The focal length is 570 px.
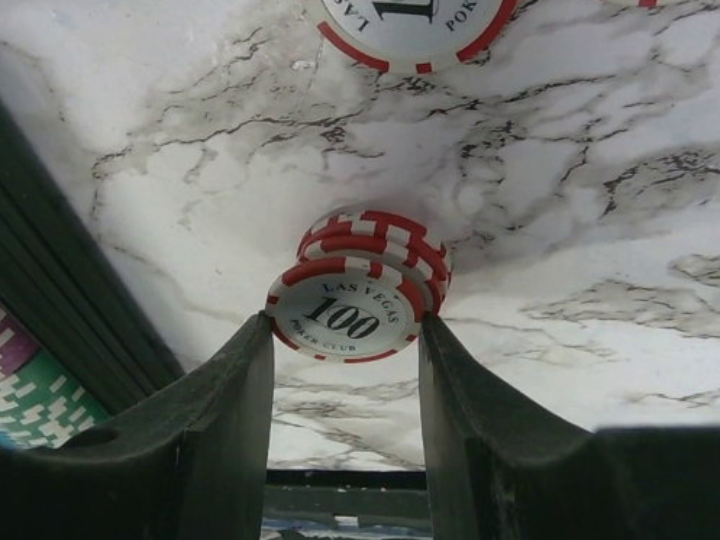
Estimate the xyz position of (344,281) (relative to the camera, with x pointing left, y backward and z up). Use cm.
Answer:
(0.4, -13.3, -0.3)

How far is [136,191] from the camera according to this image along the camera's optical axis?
157 millimetres

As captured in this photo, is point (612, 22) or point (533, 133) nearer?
point (612, 22)

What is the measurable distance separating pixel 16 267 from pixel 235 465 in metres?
0.09

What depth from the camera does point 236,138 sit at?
0.14 meters

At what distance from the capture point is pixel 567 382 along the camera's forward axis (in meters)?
0.19

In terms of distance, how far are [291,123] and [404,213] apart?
1.41 inches

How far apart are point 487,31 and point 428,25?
1.1 cm

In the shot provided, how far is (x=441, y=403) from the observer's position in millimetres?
90

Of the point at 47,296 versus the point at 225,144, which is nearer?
the point at 225,144

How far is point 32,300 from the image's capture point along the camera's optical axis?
0.503 ft

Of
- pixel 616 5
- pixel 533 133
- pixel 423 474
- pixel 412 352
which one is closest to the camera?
pixel 616 5

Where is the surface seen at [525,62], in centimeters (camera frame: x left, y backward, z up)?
(-3.1, -10.6, 3.9)

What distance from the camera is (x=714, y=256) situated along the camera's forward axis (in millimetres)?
133

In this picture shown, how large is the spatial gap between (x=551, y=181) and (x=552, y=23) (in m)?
0.04

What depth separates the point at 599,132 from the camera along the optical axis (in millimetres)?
114

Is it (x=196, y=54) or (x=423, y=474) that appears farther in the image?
(x=423, y=474)

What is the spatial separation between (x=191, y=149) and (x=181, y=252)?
0.144 ft

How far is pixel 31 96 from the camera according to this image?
13.8cm

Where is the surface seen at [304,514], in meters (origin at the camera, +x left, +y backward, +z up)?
(0.035, -0.369, -0.157)

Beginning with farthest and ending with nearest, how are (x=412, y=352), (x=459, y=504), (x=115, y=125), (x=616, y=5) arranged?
(x=412, y=352) > (x=115, y=125) > (x=616, y=5) > (x=459, y=504)

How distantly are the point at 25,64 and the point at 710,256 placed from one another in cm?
16.7

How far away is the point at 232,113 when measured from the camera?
0.424 ft
